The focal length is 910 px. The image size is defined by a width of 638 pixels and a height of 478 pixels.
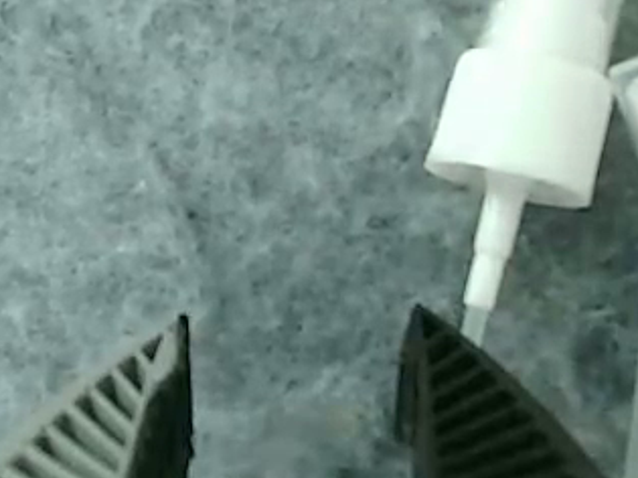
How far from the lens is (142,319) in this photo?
0.429ft

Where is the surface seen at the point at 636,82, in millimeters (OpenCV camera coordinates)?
(41, -20, 119)

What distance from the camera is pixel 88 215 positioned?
0.131 m

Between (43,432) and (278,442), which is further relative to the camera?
(278,442)

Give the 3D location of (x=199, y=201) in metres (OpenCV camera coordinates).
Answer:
(-0.017, -0.005, 0.131)

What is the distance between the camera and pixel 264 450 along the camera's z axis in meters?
0.131

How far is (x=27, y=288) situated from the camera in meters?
0.131

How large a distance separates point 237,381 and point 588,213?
5.6 cm

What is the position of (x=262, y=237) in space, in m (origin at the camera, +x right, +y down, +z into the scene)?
(-0.008, 0.000, 0.131)

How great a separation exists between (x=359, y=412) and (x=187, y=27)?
2.39 inches

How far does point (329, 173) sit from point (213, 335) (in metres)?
0.029

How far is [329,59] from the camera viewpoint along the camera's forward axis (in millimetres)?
131

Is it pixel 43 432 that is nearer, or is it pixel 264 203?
pixel 43 432

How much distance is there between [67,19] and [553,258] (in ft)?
0.255

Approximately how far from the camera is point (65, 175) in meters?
0.131

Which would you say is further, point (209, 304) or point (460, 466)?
point (209, 304)

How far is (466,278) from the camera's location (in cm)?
13.1

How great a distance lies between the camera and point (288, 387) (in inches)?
5.16

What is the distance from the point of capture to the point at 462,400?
0.106m
